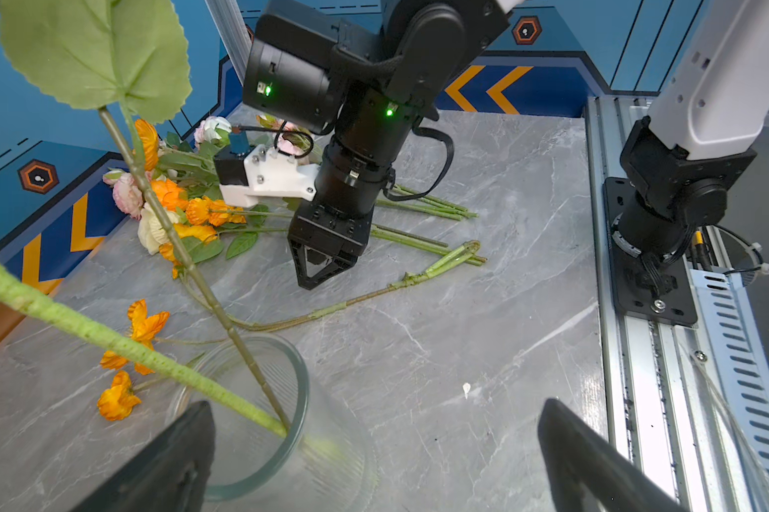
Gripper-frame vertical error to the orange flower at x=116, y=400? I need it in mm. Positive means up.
-219

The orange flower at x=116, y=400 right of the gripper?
no

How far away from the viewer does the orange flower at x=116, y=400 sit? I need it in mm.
348

